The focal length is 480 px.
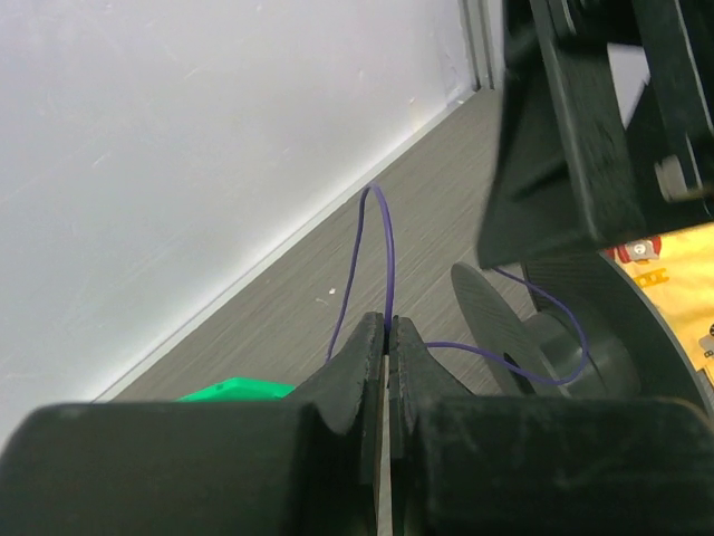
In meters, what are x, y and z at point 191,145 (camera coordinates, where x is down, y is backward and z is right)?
(-0.136, -0.549, -0.183)

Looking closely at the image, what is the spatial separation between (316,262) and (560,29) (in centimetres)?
51.1

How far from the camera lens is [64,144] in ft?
1.565

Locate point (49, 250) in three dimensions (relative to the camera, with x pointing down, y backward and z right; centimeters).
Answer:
(-1.8, -51.3, -31.3)

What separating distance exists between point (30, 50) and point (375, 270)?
0.384 metres

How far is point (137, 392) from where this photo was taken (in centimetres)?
58.4

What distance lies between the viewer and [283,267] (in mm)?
632

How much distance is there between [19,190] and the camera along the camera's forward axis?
1.554 ft

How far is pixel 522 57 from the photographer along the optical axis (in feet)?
0.459

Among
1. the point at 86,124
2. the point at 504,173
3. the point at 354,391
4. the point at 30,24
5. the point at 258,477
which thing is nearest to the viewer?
the point at 258,477

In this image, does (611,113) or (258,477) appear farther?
(611,113)

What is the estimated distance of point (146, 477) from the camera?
3.2 centimetres

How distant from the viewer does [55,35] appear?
435mm

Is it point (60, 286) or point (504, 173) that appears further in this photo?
point (60, 286)

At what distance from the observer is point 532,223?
156 mm

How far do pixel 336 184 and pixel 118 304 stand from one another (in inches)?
12.53

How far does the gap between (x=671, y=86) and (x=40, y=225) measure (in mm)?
548

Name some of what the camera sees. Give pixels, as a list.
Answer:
- spool (546, 336)
